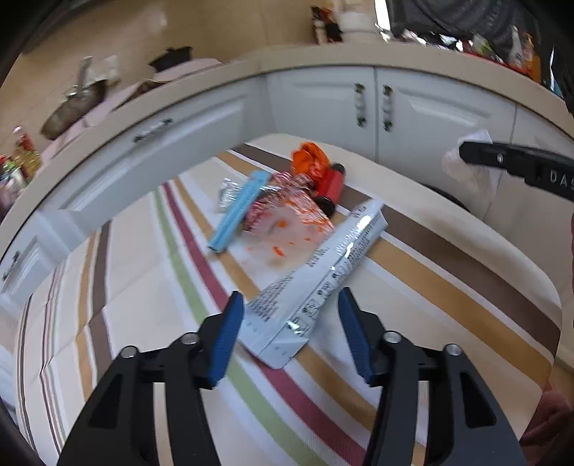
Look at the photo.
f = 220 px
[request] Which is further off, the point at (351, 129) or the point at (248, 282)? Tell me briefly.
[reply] The point at (351, 129).
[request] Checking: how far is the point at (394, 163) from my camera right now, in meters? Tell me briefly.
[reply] Maybe 0.522 meters.
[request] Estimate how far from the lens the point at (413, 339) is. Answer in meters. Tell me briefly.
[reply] Around 0.108 meters.
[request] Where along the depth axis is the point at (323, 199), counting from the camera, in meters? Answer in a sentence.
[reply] It's about 0.181 meters away.
